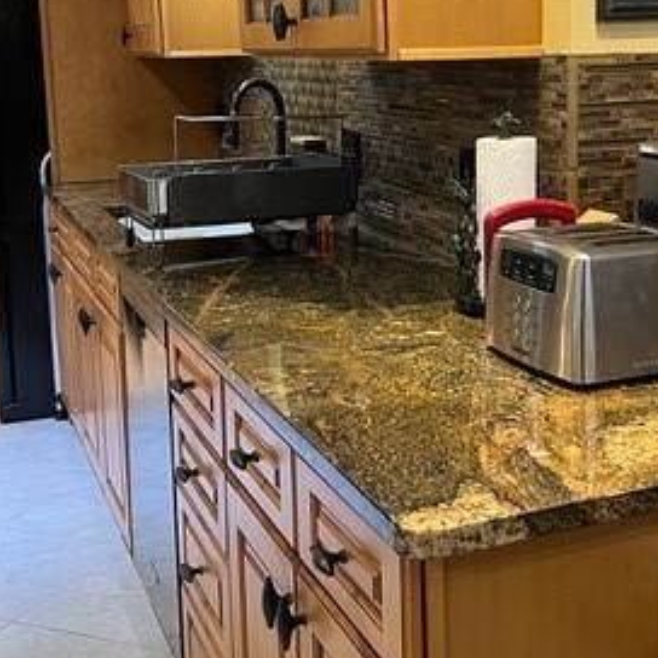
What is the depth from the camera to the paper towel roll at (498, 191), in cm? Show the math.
Edges: (483, 137), (483, 293)
Real size across the view ≈ 26.9 cm
Size in pixels = 293 - 137 = 156 px
Focal length ≈ 1150 px
Depth = focal length · real size / size in pixels = 1150 · 26.9 / 156 = 198.3 cm
